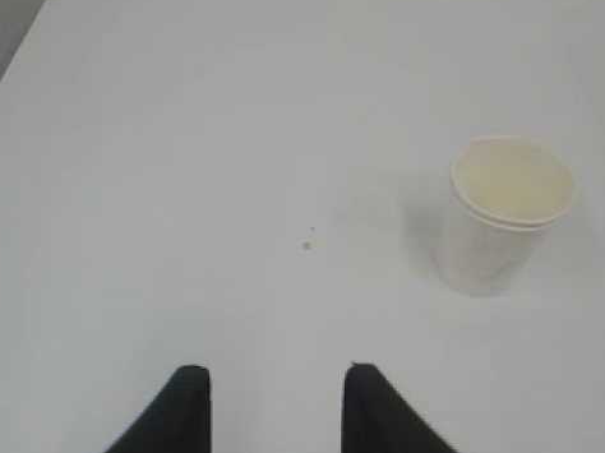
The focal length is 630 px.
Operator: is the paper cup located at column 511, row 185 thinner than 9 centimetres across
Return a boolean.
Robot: True
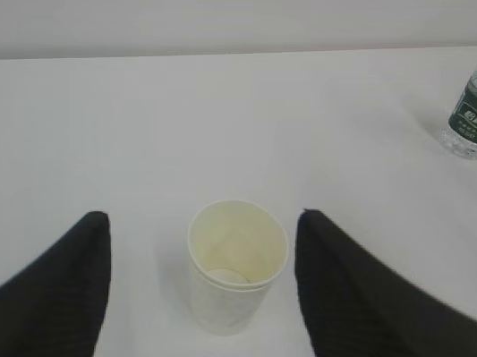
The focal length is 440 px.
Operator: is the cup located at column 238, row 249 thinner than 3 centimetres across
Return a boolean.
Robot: False
